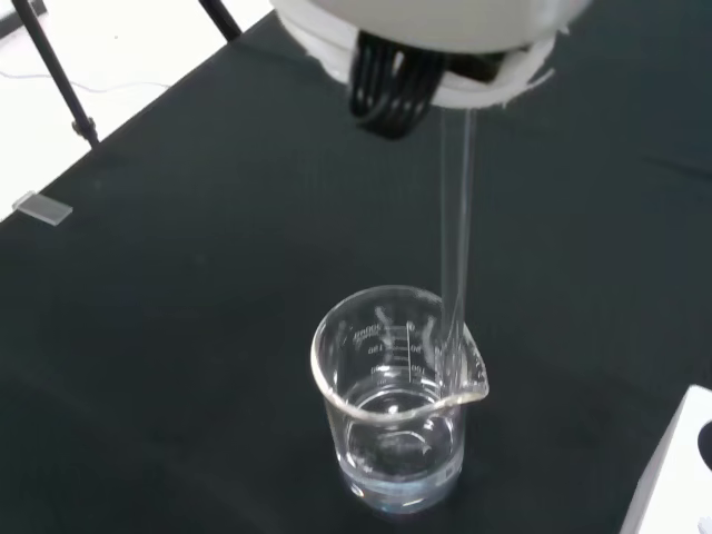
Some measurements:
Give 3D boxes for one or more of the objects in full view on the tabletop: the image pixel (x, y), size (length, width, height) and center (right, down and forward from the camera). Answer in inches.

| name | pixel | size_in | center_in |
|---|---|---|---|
| glass beaker | [395, 411] | [2.6, 2.6, 3.8] | [0.7, 2.6, 12.5] |

